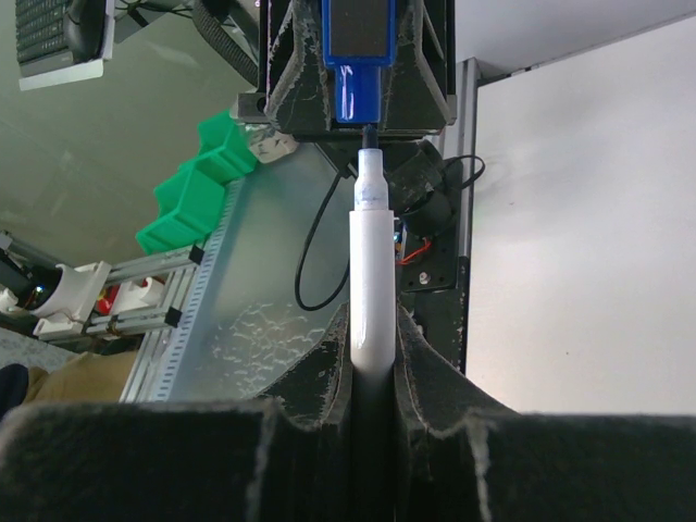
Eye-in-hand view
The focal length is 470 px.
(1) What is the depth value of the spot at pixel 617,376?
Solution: ~39.9cm
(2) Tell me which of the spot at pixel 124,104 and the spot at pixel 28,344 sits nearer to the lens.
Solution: the spot at pixel 124,104
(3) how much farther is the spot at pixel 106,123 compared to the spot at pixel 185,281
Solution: ~70.9cm
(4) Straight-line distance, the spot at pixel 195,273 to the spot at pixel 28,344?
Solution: ~130.2cm
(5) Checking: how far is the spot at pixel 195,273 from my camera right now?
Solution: ~85.6cm
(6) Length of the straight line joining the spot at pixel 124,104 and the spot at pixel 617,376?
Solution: ~155.9cm
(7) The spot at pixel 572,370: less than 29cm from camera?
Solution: no
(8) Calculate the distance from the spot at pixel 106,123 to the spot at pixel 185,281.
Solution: ~99.0cm
